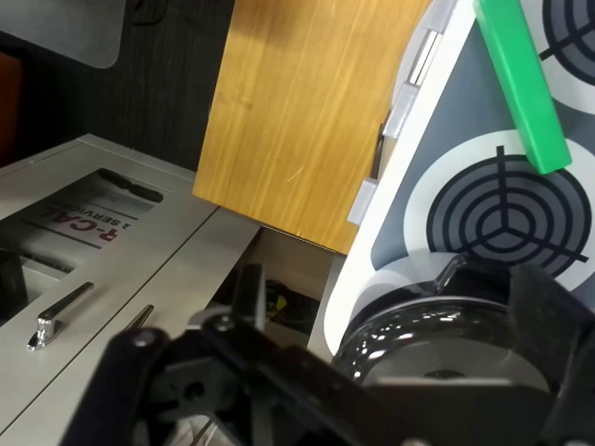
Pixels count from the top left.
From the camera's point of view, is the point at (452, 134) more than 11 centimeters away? Yep
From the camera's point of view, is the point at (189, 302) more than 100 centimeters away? Nope
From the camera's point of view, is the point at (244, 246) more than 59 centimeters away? Yep
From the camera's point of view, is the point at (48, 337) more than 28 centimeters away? Yep
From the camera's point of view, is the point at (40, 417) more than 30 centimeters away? Yep
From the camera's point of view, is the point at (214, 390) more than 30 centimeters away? Nope
